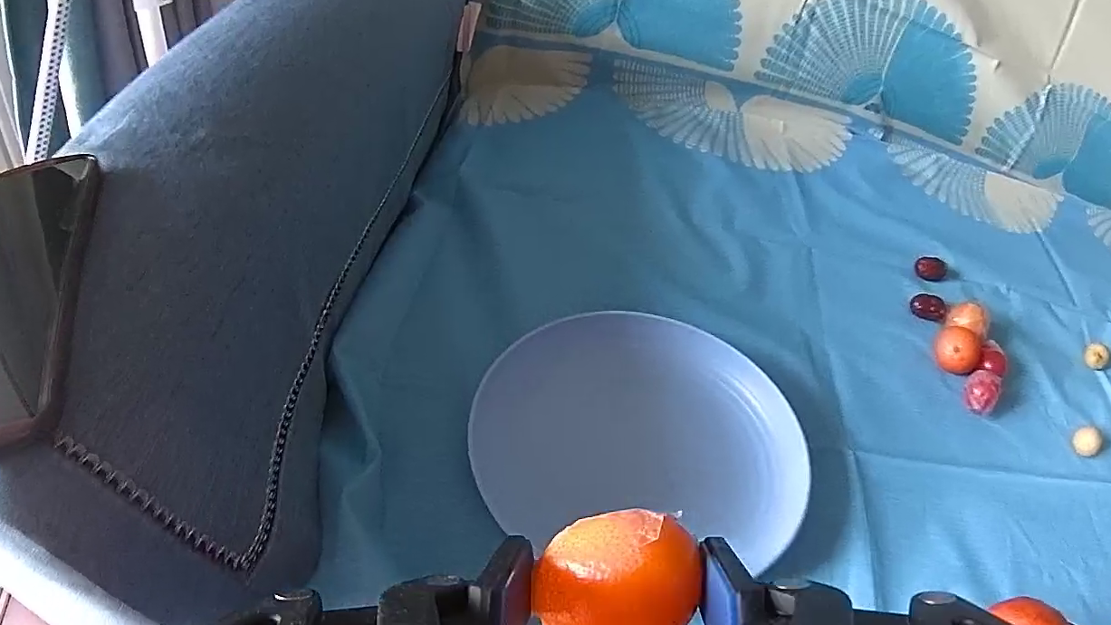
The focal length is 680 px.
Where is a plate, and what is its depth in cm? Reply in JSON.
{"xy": [600, 411], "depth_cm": 40.4}
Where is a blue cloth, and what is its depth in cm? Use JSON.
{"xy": [640, 199], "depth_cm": 56.0}
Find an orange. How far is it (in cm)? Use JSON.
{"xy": [616, 583], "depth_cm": 12.5}
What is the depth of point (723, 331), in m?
0.478
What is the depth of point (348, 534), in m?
0.309
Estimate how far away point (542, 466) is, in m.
0.370
